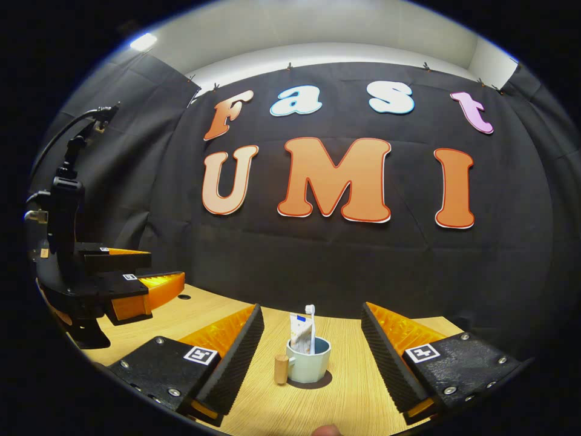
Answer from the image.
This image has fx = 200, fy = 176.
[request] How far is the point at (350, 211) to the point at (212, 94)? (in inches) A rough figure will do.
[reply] 43in
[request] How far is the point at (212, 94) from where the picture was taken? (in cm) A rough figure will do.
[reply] 86cm
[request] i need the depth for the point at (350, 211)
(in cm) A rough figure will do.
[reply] 54cm
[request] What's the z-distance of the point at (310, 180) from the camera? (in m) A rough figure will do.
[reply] 0.59m
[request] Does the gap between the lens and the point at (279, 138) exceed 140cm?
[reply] no
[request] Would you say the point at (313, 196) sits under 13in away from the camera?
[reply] no
